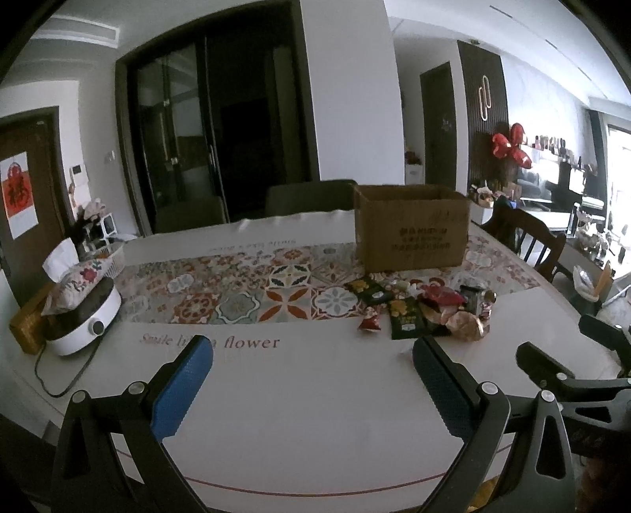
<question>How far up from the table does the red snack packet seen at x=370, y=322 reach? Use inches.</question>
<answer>roughly 0.8 in</answer>
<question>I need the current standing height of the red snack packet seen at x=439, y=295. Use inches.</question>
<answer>roughly 0.9 in</answer>
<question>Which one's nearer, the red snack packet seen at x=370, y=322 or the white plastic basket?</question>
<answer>the red snack packet</answer>
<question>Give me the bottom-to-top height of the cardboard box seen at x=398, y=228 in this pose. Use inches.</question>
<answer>roughly 5.9 in</answer>
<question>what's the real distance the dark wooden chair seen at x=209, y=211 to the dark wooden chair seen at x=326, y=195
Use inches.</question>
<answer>roughly 19.0 in</answer>
